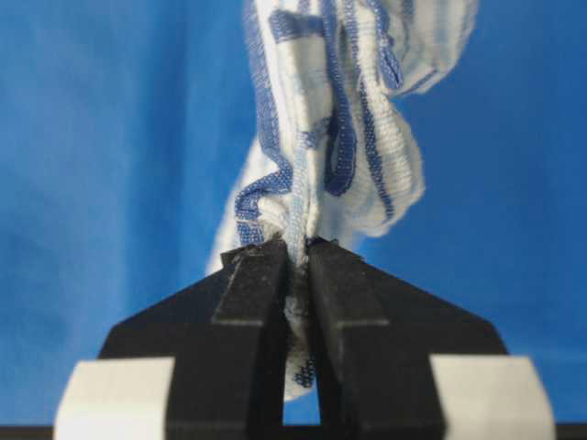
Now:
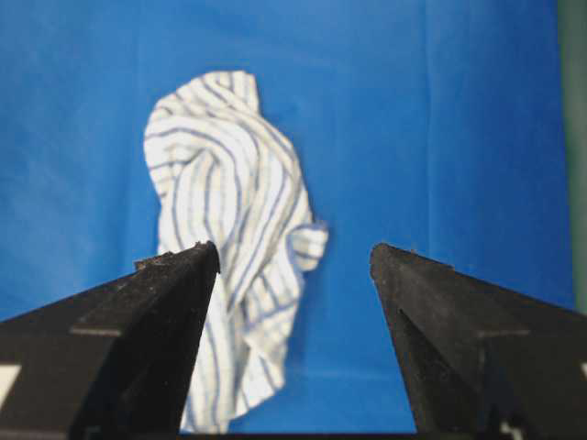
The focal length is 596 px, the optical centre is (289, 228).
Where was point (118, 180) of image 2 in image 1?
[192, 84]
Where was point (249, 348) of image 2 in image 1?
hidden
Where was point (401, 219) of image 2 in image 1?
out of view
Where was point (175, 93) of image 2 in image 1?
out of view
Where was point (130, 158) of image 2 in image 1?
[209, 49]
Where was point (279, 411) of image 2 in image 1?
out of view
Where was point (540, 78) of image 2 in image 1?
out of view
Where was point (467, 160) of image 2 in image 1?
out of view
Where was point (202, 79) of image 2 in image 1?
out of view
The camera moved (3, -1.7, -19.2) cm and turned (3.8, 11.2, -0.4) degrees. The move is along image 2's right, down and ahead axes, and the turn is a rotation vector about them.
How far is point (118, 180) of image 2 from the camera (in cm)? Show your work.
Same point in image 1: (192, 84)
Lens distortion: small
Corrected for the turn = (192, 84) rotated by (-3.8, -11.2, 0.4) degrees = (70, 118)
Shift in y = 118 - 180 = -62 px
Pixels from centre = 118 - 228 = -110 px
Depth = (focal length · move down - pixels from centre · move ahead) / shift = (596 · (-1.7) - (-110) · (-19.2)) / (-62) = (-1013.2 - 2112) / (-62) = -3125.2 / (-62) = 50.4 cm
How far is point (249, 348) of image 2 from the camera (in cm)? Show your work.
Same point in image 1: hidden, so can't triangulate
Depth ≈ 48.8 cm
